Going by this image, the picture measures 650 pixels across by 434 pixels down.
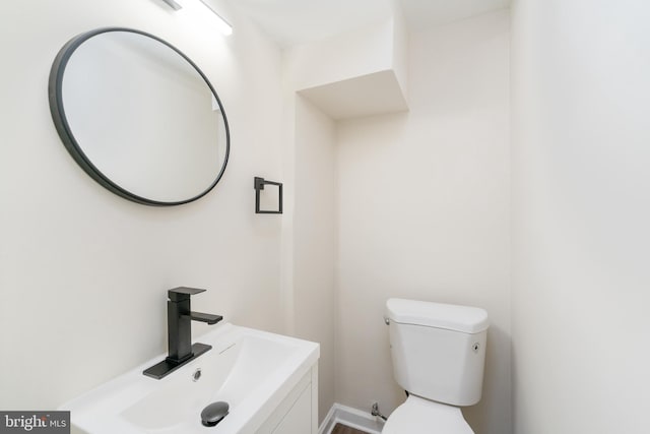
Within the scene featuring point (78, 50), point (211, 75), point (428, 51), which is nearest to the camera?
point (78, 50)

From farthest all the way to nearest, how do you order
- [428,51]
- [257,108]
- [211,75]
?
[428,51]
[257,108]
[211,75]

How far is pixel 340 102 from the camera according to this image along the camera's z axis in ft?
5.15

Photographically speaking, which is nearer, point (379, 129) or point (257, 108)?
point (257, 108)

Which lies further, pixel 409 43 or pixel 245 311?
pixel 409 43

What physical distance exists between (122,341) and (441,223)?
1.56 meters

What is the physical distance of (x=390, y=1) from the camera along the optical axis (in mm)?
1187

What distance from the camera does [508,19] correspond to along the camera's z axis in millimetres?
1440

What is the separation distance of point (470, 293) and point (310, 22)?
5.47 ft

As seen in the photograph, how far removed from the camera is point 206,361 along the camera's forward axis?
2.93 feet

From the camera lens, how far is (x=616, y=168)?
1.59 ft

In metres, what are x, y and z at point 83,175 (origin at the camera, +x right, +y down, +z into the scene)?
(-0.64, -0.11, 0.70)

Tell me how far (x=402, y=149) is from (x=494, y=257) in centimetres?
82

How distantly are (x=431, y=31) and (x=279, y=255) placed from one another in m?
1.62

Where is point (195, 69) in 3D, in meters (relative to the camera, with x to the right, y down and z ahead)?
(-0.48, -0.55, 0.99)

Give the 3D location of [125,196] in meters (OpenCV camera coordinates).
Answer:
(-0.58, -0.06, 0.77)

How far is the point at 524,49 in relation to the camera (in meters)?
1.11

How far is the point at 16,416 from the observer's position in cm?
58

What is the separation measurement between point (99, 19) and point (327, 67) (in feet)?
3.02

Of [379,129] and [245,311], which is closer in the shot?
[245,311]

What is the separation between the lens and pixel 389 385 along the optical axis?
1721 mm

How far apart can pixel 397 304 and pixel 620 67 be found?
128 cm

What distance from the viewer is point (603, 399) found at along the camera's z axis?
1.75 ft
